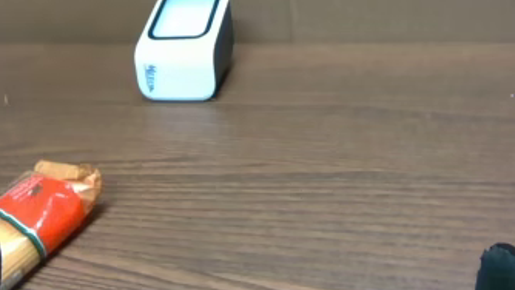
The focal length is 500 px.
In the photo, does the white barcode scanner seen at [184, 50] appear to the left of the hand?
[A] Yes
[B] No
A
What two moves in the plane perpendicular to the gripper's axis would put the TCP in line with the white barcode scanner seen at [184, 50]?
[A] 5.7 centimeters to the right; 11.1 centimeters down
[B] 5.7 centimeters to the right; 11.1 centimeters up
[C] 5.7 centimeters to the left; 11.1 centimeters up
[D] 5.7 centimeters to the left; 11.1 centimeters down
D
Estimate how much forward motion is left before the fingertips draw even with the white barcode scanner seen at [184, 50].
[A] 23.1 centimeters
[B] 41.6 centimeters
B
